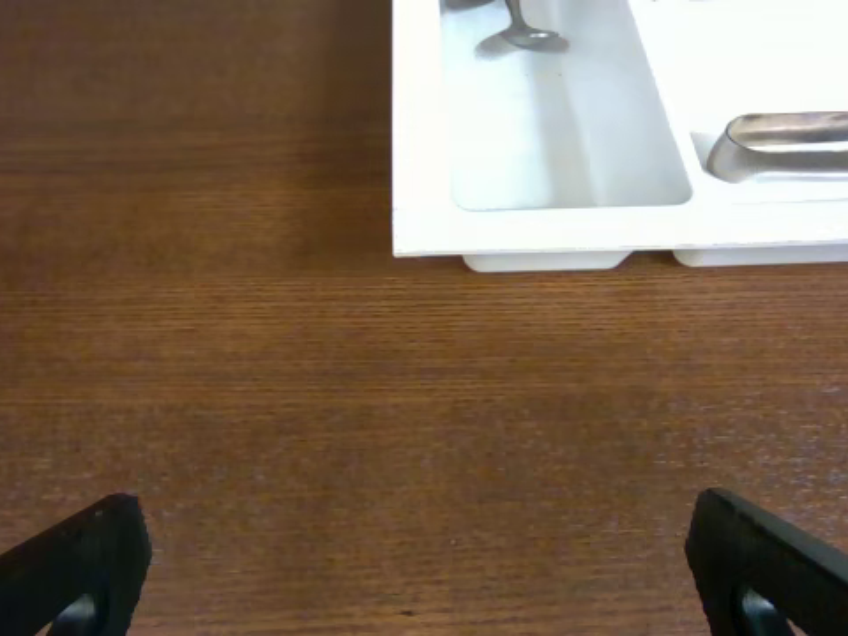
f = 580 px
Query: Suppose you drive the end effector forward by 50 cm. Would you still come up short of the spoon? Yes or no?
Result: No
Query: Please say if the spoon is on the left or right of the tool.
Result: Right
Query: In the picture from the camera on the wrist, what's the up/down difference between the spoon and the gripper's direction line?
Result: 7.4 cm up
